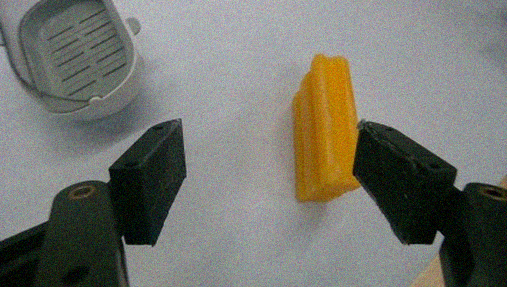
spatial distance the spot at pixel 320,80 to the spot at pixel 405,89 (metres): 0.158
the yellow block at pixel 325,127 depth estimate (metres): 0.183
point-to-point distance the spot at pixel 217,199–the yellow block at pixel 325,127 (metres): 0.106
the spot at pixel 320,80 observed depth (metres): 0.201
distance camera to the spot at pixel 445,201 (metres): 0.073
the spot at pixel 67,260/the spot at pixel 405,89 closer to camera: spot at pixel 67,260
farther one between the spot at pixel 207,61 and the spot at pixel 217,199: spot at pixel 207,61
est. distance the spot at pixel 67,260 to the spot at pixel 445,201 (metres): 0.094
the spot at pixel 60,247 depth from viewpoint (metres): 0.054
